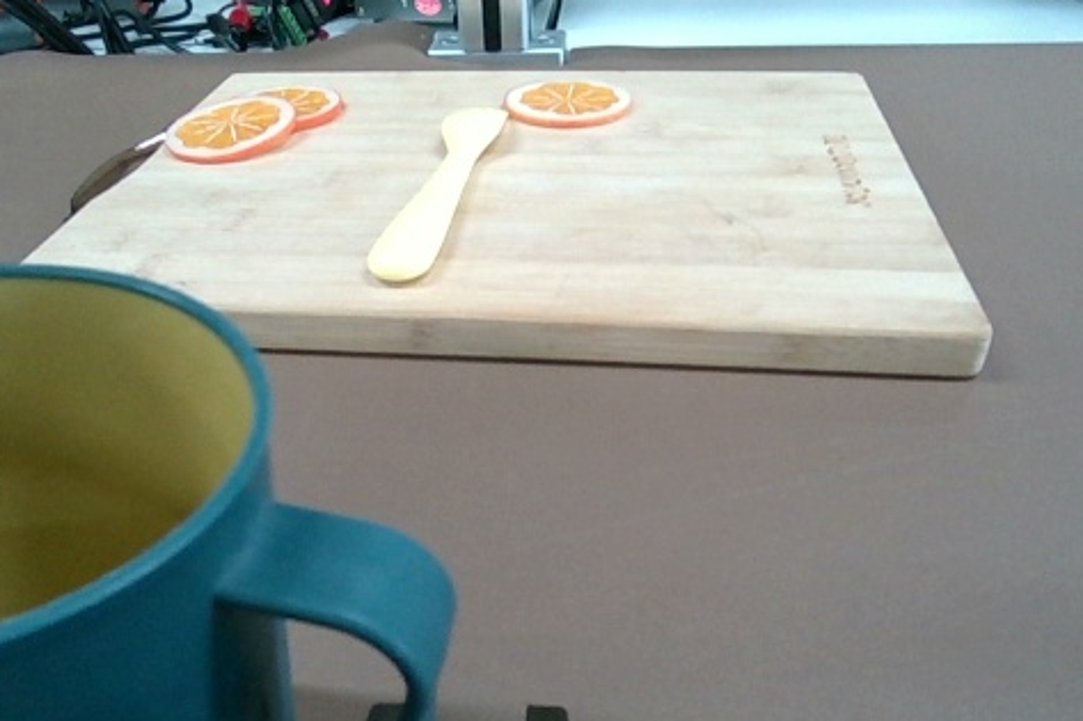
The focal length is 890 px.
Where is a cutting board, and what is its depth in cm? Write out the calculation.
Location: (747, 223)
Endpoints: (106, 192), (939, 227)
Size in the image = sqrt((939 - 106)**2 + (227 - 192)**2) = 834 px
Actual size ~ 32.4 cm
Distance from the camera = focal length * actual size / size in the image = 890 * 32.4 / 834 = 34.6 cm
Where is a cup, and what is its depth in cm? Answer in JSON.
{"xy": [49, 571], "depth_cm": 15.6}
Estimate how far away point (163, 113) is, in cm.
48.0
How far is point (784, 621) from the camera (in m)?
0.205
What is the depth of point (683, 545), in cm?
22.5
